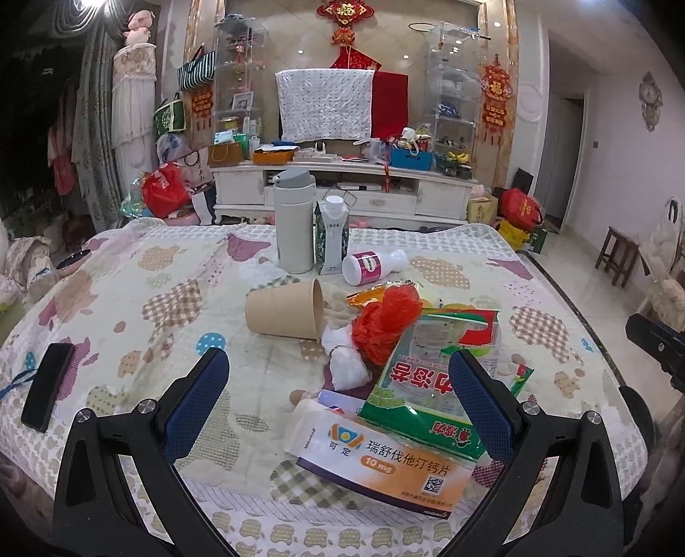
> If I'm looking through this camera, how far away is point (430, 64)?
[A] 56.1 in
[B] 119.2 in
[A] 56.1 in
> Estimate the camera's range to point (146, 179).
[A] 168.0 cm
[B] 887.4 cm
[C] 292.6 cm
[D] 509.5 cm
[A] 168.0 cm
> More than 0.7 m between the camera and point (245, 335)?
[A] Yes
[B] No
[B] No
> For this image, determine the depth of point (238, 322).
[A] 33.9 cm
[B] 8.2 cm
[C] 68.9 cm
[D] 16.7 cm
[A] 33.9 cm
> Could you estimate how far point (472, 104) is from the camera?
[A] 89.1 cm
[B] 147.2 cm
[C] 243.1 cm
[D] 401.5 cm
[B] 147.2 cm
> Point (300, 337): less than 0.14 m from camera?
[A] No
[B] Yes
[A] No
